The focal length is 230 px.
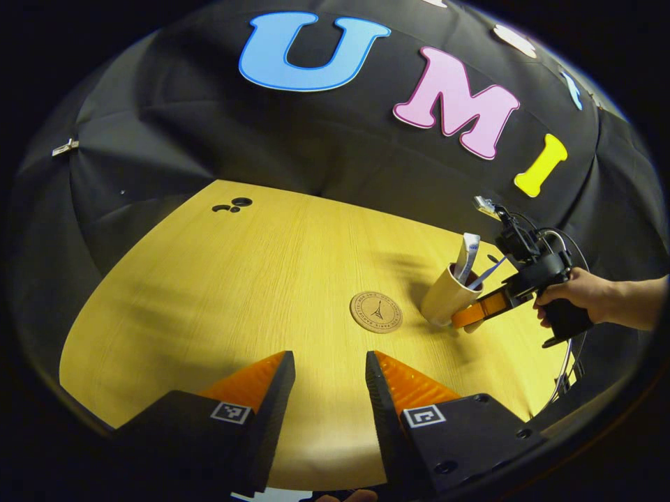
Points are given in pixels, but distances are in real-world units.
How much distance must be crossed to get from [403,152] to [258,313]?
562 millimetres

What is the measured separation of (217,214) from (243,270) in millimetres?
222

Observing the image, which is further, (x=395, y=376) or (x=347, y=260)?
(x=347, y=260)

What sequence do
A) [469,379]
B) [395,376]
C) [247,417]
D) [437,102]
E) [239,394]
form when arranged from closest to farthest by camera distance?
[247,417] < [239,394] < [395,376] < [469,379] < [437,102]

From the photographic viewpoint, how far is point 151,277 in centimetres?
27.5

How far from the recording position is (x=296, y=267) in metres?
0.397

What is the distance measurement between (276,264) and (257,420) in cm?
33.8

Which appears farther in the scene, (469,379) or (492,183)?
(492,183)

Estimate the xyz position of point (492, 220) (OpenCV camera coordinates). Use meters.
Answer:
(0.587, -0.135, 0.680)

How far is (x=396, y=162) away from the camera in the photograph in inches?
22.37

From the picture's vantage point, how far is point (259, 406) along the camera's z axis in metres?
0.074

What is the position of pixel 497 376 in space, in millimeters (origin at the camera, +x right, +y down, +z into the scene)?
(297, 257, 262)

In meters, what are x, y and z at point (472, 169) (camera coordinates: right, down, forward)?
(0.416, -0.288, 0.547)

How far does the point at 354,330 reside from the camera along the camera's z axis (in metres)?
0.312

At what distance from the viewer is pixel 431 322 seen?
35.8 cm

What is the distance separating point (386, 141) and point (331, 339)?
545mm

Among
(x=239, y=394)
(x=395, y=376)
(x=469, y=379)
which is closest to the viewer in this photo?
(x=239, y=394)

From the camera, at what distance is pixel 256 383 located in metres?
0.094

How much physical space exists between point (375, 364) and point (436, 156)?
625mm

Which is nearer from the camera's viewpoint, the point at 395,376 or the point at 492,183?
the point at 395,376

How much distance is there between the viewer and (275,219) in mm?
514

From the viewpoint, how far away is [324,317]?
31.9cm

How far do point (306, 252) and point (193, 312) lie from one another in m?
0.250
